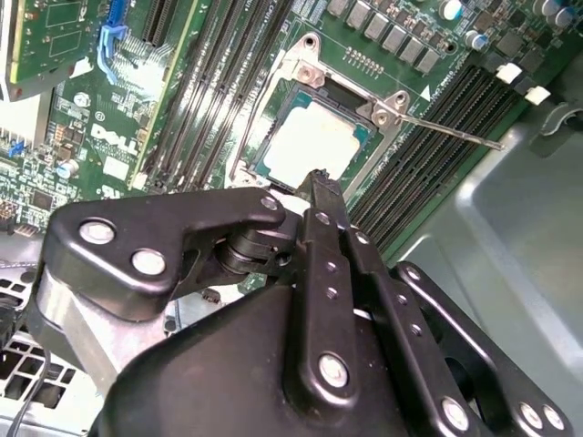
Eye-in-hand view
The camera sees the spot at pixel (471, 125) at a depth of 0.194 metres.
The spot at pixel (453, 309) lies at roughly 0.111 metres from the camera.
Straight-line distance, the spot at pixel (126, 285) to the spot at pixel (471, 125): 0.191 metres.
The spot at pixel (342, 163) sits 0.202 metres from the camera.
